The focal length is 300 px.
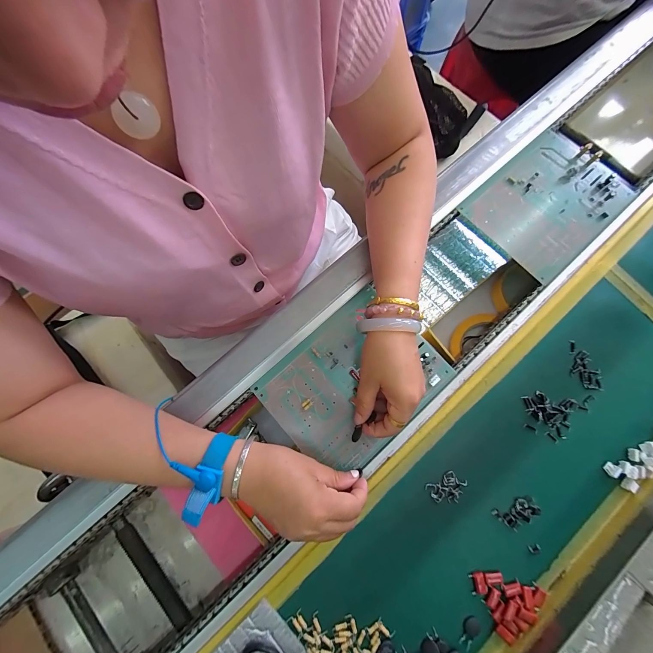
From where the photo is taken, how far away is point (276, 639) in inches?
10.82

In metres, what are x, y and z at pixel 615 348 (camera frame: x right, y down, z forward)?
(0.322, 0.025, 0.336)

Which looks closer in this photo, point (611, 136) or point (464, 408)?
point (464, 408)

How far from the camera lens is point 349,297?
1.187ft

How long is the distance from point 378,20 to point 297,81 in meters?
0.074

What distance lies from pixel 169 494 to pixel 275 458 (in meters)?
0.236

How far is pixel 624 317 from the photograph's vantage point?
34.5 cm

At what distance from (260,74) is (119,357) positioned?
1.809 ft

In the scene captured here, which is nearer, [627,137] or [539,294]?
[539,294]

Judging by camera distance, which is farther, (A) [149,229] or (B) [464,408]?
(B) [464,408]

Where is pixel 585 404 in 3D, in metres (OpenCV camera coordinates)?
(0.278, 0.083, 0.324)

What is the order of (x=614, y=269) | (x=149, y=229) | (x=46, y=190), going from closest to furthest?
(x=46, y=190)
(x=149, y=229)
(x=614, y=269)

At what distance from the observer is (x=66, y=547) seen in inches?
12.18

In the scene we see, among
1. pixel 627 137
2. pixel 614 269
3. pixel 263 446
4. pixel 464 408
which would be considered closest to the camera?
pixel 263 446

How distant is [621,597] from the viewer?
333 mm

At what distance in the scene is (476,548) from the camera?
296mm

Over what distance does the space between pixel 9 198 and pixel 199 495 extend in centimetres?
24.1

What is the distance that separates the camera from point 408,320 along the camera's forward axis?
287 millimetres

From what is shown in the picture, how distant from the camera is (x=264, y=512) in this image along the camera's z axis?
25.2cm

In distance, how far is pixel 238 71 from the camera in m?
0.192

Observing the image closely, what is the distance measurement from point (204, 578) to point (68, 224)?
0.439m

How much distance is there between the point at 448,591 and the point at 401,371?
0.218m

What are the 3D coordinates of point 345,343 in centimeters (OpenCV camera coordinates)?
(2.2, 2.0, 35.4)
